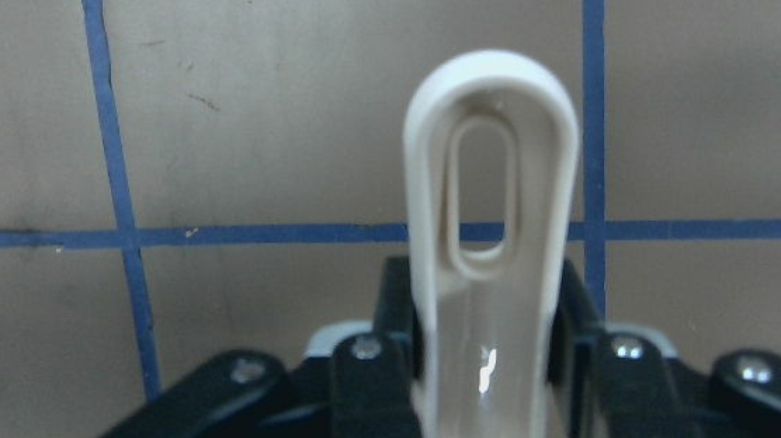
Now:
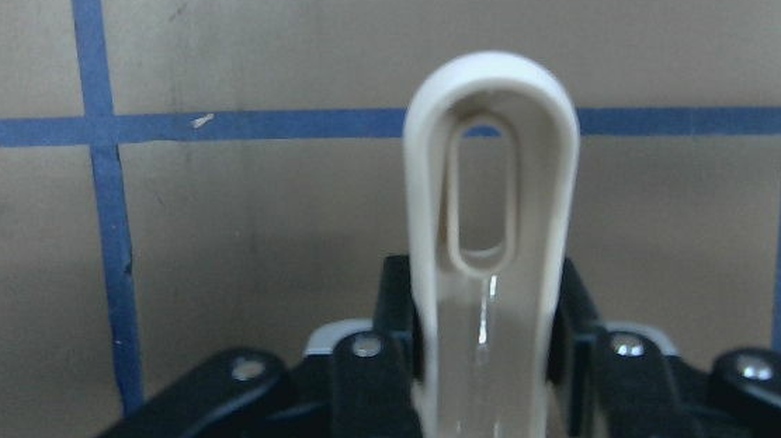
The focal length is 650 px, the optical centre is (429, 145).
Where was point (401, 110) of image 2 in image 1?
[321, 225]
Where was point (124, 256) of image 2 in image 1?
[147, 319]
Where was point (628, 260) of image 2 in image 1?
hidden
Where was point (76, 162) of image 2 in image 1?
[113, 259]
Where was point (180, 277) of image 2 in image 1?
[184, 333]
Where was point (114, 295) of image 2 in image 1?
[143, 344]
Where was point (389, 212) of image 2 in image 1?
[317, 292]
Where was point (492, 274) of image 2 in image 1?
moved
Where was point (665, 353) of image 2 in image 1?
on the gripper
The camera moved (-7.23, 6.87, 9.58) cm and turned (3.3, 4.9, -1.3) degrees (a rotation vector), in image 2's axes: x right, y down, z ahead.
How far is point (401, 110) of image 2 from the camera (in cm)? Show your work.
In image 1: (321, 225)
Lens distortion: small
With the camera's turn undone = (321, 225) rotated by (-3.3, -4.9, 1.3) degrees = (259, 262)
Shift in y = 262 - 110 = 152 px
Pixels from centre = 262 - 145 = 117 px
Depth = (focal length * move down - pixels from centre * move ahead) / shift = (650 * 6.87 - 117 * 9.58) / 152 = (4465.5 - 1120.86) / 152 = 3344.64 / 152 = 22.0 cm
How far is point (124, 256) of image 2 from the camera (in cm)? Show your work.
In image 1: (147, 319)
Lens distortion: small
With the camera's turn undone = (147, 319) rotated by (-3.3, -4.9, 1.3) degrees = (68, 361)
Shift in y = 361 - 256 = 105 px
Pixels from centre = 361 - 145 = 216 px
Depth = (focal length * move down - pixels from centre * move ahead) / shift = (650 * 6.87 - 216 * 9.58) / 105 = (4465.5 - 2069.28) / 105 = 2396.22 / 105 = 22.8 cm
